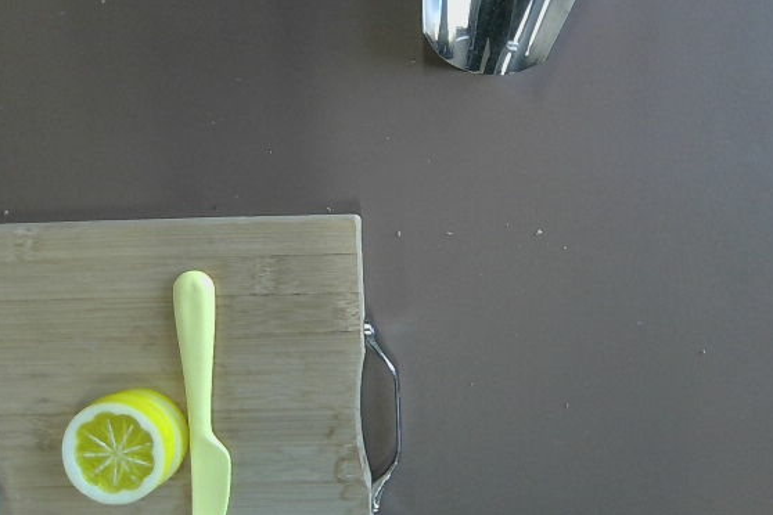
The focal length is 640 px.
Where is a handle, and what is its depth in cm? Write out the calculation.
Location: (191, 288)
Edge pixels: (193, 270), (193, 431)
Span in pixels = 431 - 270 = 161 px
True span ≈ 9.3 cm
Depth = focal length × true span / span in pixels = 640 × 9.3 / 161 = 37.0 cm
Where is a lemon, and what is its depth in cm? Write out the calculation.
Location: (125, 443)
Edge pixels: (96, 402), (154, 489)
Span in pixels = √((154 - 96)² + (489 - 402)²) = 105 px
True span ≈ 5.8 cm
Depth = focal length × true span / span in pixels = 640 × 5.8 / 105 = 35.4 cm
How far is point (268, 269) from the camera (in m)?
0.359
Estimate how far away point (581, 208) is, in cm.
36.8
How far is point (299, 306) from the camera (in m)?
0.361
